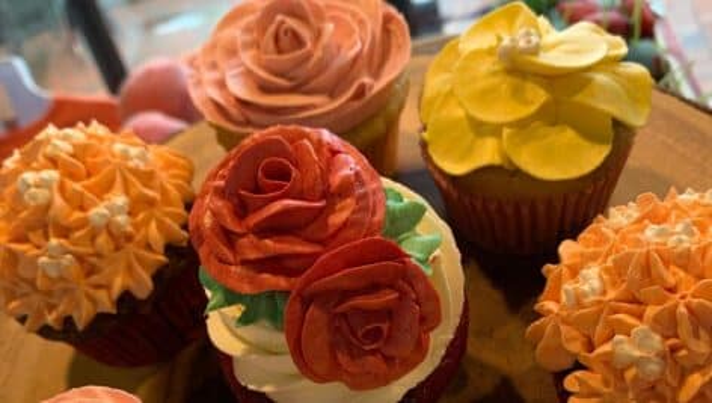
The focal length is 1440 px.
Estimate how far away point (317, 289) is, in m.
0.403
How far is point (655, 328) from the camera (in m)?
0.404
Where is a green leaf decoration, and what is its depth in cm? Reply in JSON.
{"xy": [248, 302], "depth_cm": 42.5}
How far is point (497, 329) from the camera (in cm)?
49.4
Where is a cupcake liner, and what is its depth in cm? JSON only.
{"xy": [525, 212], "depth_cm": 49.5}
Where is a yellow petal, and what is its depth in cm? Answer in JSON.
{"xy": [561, 144], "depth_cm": 47.5}
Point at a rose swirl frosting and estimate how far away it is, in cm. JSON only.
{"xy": [282, 207], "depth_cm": 40.9}
